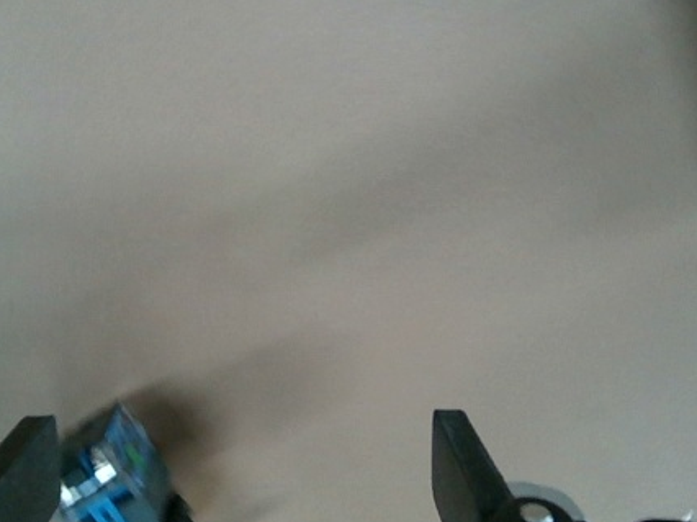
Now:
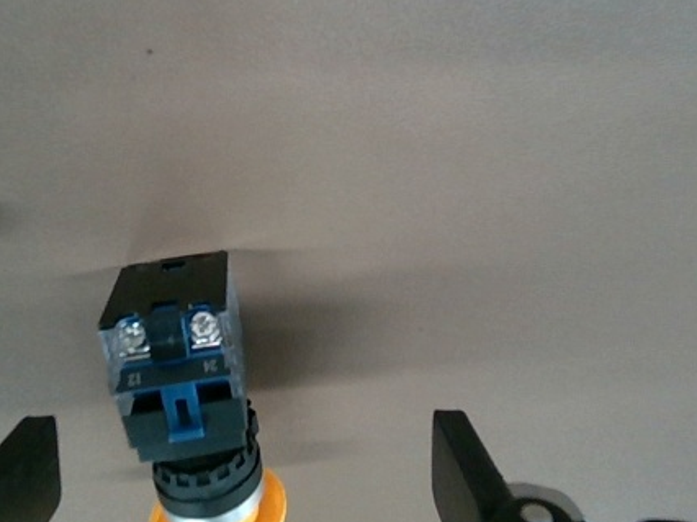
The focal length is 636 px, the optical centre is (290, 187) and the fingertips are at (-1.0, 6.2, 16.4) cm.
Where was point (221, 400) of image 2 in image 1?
[129, 502]
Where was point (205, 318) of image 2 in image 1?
[97, 453]
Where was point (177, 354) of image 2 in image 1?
[91, 485]
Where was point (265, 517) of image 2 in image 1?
out of view
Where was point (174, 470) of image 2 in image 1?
out of view
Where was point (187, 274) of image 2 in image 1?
[91, 428]
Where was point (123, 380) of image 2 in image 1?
[67, 516]
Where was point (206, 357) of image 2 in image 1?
[109, 479]
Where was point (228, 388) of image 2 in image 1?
[131, 494]
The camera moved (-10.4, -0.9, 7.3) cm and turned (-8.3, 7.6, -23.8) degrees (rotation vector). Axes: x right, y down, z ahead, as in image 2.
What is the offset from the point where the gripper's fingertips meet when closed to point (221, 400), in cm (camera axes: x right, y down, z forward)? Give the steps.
In image 1: (129, 502)
Lens distortion: small
Without the rotation = (129, 502) rotated by (8.3, -7.6, 23.8) degrees = (-49, 303)
Shift in x = -49 - 221 = -270 px
Pixels from centre = -49 - 290 = -339 px
Depth = (focal length · move right - pixels from centre · move ahead) / shift = (636 · (-10.4) - (-339) · 7.3) / (-270) = (-6614.4 - (-2474.7)) / (-270) = -4139.7 / (-270) = 15.3 cm
Right of the camera = (x - centre x) · depth / focal length = (221 - 290) · 15.3 / 636 = -1.7 cm
Down from the camera = (y - centre y) · depth / focal length = (400 - 187) · 15.3 / 636 = 5.1 cm
Offset = (right, down, depth) - fingertips = (-1.7, 5.1, 15.3) - (-1.0, 6.2, 16.4) = (-0.7, -1.1, -1.1) cm
Between the fingers? maybe
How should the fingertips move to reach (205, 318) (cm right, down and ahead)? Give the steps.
In image 1: (97, 453)
Lens distortion: small
Without the rotation = (97, 453) rotated by (8.3, -7.6, 23.8) degrees = (-64, 247)
Shift in x = -64 - 205 = -269 px
Pixels from centre = -64 - 290 = -354 px
Depth = (focal length · move right - pixels from centre · move ahead) / shift = (636 · (-10.4) - (-354) · 7.3) / (-269) = (-6614.4 - (-2584.2)) / (-269) = -4030.2 / (-269) = 15.0 cm
Right of the camera = (x - centre x) · depth / focal length = (205 - 290) · 15.0 / 636 = -2.0 cm
Down from the camera = (y - centre y) · depth / focal length = (318 - 187) · 15.0 / 636 = 3.1 cm
Offset = (right, down, depth) - fingertips = (-2.0, 3.1, 15.0) - (-1.0, 6.2, 16.4) = (-1.0, -3.1, -1.4) cm
Between the fingers? no
